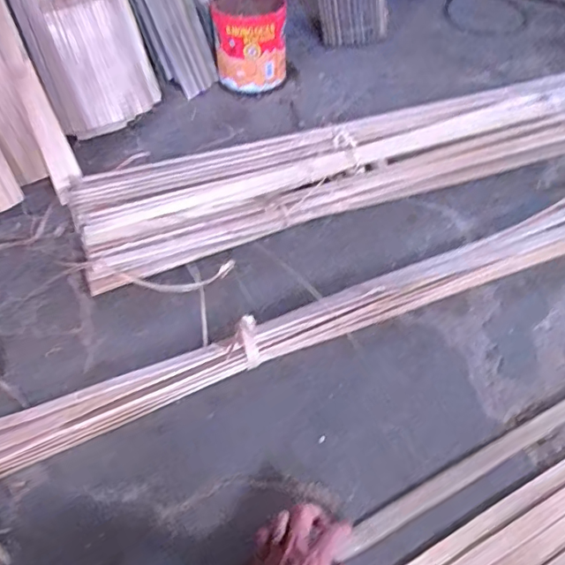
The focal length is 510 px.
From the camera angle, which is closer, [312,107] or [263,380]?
[263,380]

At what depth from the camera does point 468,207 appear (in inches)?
33.79

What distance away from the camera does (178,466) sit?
0.593 m

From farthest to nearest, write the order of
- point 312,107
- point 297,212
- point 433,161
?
point 312,107, point 433,161, point 297,212

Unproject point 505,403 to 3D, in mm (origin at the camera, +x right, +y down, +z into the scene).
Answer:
(281, 153, 640)

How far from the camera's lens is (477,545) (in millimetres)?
527

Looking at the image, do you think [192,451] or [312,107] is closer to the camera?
[192,451]

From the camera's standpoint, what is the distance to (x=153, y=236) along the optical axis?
0.730 m

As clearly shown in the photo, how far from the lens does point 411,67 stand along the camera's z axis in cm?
115.9

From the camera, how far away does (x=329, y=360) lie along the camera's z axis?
0.674m

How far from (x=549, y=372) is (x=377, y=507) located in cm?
30.0

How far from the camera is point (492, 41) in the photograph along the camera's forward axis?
121.3cm

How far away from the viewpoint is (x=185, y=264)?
2.525ft

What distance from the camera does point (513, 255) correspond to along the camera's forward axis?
2.484 feet

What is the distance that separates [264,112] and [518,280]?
608mm

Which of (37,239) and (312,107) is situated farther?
(312,107)

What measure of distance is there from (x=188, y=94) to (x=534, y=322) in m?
0.799

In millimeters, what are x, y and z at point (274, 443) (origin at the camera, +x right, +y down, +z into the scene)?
(-9, 190, 605)

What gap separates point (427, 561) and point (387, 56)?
104.4 cm

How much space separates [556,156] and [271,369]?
66.1cm

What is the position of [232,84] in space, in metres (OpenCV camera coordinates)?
(-0.106, -0.423, 1.095)

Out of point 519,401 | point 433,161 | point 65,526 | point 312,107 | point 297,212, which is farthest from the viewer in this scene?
point 312,107

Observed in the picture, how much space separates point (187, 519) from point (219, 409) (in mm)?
131
